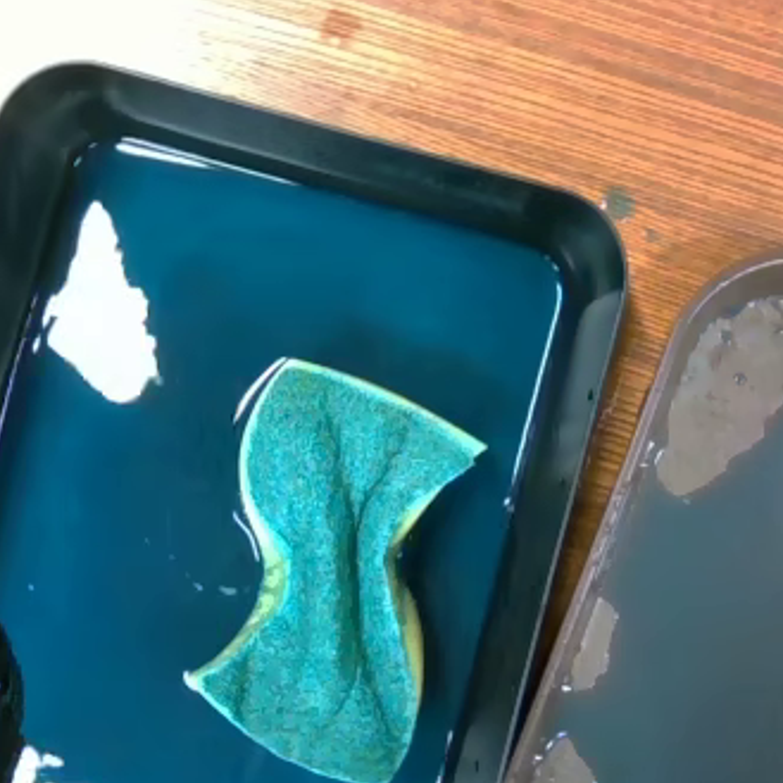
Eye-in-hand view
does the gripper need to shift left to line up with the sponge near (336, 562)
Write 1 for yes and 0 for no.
1

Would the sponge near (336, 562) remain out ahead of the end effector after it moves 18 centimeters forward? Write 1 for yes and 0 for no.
0

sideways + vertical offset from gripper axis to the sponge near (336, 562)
left 2.1 centimeters, down 7.3 centimeters

